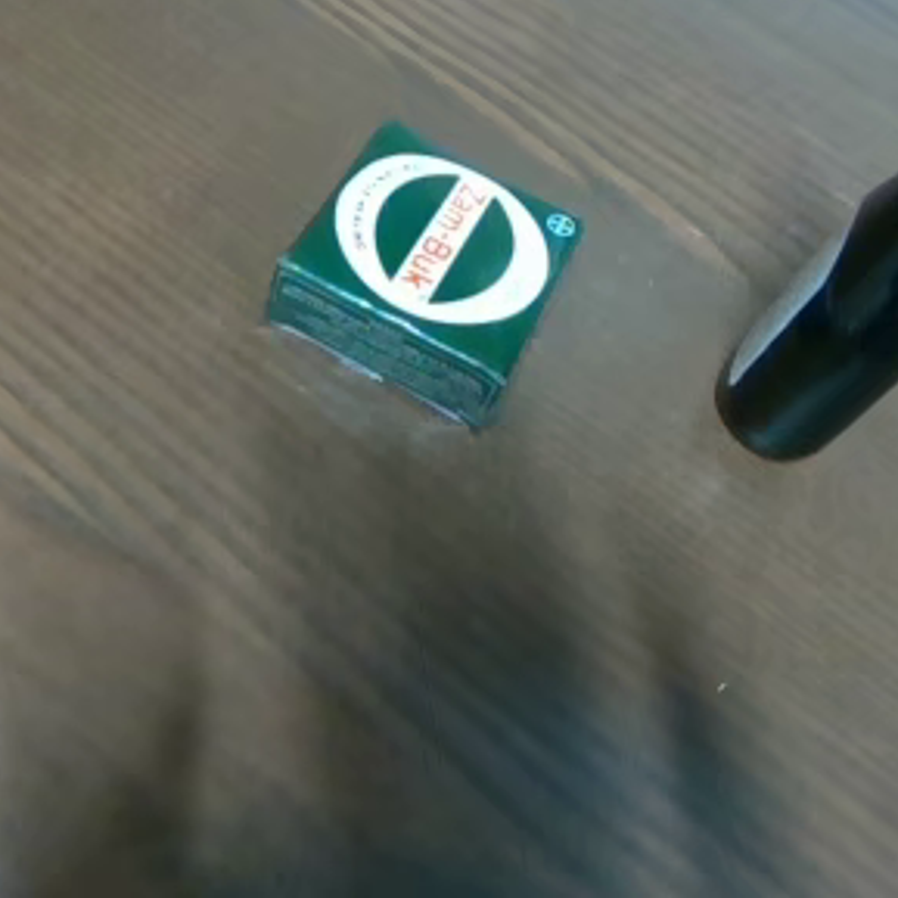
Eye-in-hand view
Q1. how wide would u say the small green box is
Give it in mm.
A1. 60 mm.

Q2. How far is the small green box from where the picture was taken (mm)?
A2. 250 mm.

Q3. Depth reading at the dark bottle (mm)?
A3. 231 mm.

